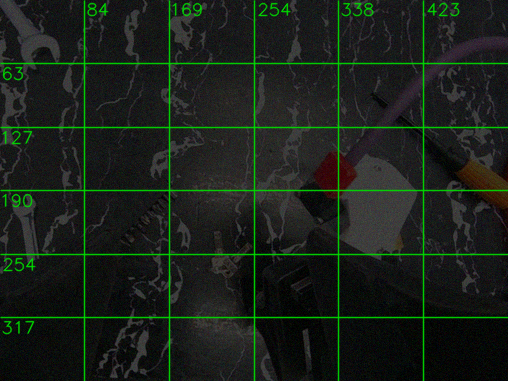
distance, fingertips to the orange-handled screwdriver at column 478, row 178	34.5 cm
